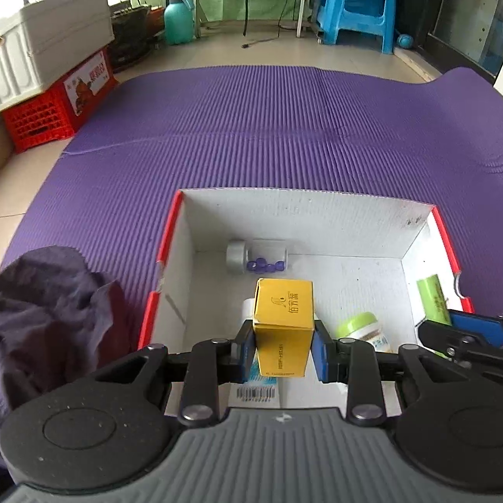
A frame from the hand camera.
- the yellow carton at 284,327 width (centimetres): 3
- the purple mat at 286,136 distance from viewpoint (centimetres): 52
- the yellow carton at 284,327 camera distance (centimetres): 13
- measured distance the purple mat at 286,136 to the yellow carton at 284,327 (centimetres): 47
